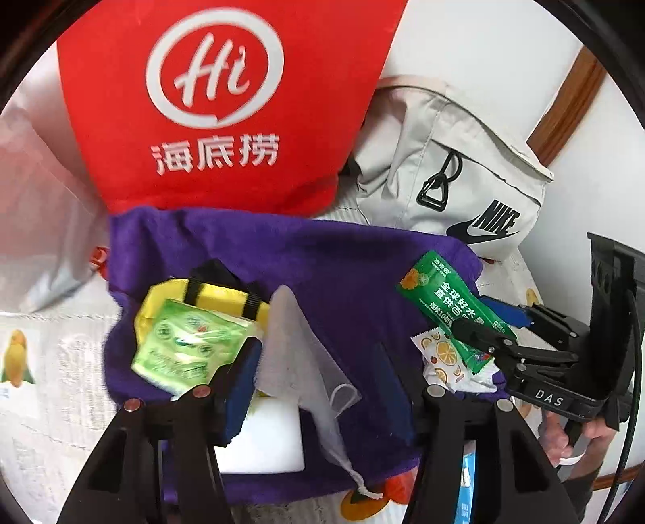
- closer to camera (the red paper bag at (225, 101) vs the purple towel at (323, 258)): red paper bag
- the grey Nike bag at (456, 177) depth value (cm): 20.2
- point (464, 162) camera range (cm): 19.3
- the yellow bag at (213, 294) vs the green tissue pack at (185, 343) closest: green tissue pack
